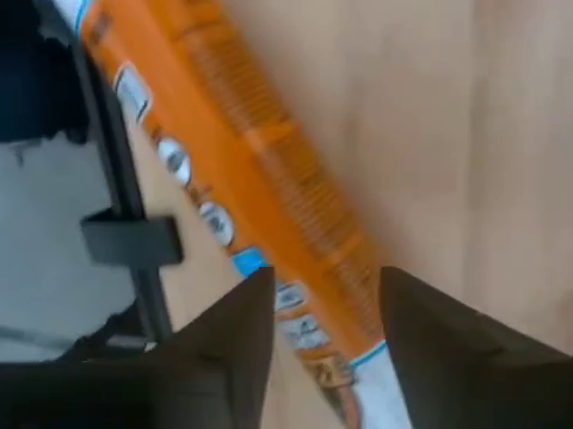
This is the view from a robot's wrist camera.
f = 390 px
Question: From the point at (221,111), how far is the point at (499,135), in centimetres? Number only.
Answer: 9.7

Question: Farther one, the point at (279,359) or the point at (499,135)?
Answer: point at (279,359)

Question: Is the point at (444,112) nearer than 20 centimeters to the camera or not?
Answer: yes

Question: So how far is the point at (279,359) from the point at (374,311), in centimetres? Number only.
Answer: 8.9

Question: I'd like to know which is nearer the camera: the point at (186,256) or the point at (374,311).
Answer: point at (374,311)

